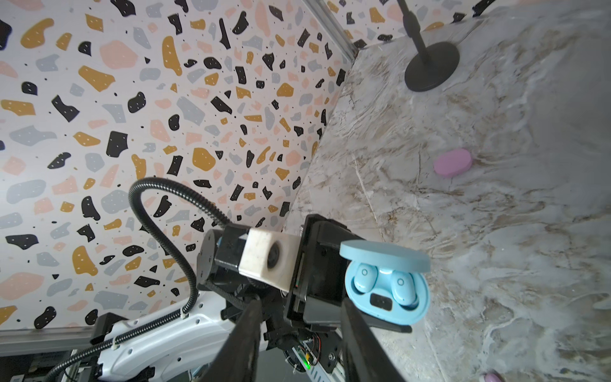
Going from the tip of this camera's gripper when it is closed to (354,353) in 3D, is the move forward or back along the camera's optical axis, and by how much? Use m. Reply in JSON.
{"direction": "back", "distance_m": 0.023}

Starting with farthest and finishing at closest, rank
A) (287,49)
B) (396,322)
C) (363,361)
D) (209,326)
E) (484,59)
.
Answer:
(287,49), (484,59), (209,326), (396,322), (363,361)

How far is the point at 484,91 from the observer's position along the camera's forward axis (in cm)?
42.0

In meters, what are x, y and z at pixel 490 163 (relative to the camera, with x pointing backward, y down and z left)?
(-0.378, -0.043, -0.335)

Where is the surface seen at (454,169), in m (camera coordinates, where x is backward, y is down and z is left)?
(-0.393, -0.035, -0.283)

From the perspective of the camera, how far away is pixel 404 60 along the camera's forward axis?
0.585m

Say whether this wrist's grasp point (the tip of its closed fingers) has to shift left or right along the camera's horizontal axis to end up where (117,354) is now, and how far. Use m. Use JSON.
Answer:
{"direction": "left", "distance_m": 0.239}

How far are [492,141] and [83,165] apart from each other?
32.63 inches

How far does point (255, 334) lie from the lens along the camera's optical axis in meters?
0.082

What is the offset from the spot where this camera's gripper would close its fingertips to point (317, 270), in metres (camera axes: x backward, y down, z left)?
(-0.103, 0.019, -0.015)

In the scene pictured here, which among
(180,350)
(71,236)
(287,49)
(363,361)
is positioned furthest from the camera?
(287,49)

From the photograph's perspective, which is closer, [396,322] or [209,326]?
[396,322]

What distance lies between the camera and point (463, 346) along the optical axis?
0.330 m

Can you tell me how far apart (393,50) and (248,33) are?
417mm

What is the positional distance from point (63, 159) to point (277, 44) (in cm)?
58.4

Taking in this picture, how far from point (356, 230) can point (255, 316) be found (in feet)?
1.548

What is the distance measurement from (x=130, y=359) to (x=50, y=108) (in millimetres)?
474

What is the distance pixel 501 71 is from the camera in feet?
1.347

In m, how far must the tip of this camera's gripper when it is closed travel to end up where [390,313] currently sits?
0.084

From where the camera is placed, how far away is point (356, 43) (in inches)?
29.08

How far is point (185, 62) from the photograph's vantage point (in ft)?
1.724

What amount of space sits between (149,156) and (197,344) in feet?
1.391

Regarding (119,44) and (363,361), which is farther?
(119,44)

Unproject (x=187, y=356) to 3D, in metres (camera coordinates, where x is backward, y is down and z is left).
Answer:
(-0.336, 0.245, 0.178)

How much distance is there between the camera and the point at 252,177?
697 millimetres

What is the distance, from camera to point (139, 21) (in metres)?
0.463

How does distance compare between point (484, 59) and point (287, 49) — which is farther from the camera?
point (287, 49)
